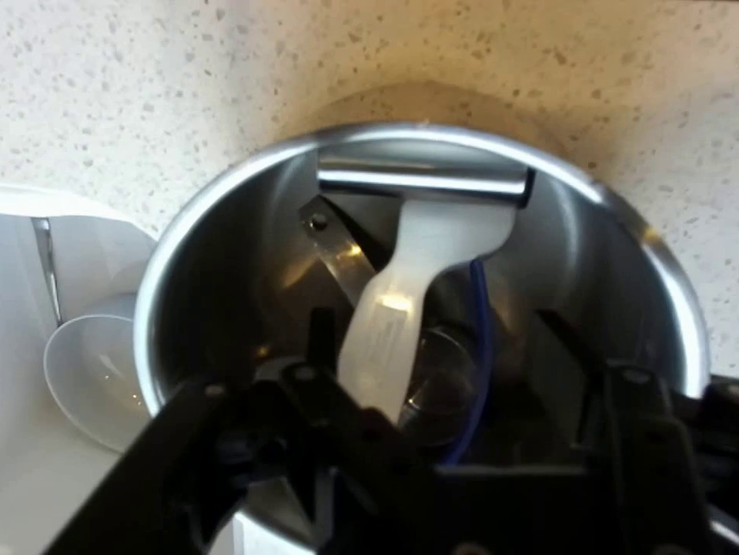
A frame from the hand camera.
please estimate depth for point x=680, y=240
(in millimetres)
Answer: 250
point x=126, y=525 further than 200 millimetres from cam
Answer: no
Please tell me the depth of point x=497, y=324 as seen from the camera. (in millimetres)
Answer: 274
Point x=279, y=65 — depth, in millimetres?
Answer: 232
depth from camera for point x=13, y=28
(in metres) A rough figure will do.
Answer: 0.24
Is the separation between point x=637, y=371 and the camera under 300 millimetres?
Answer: yes
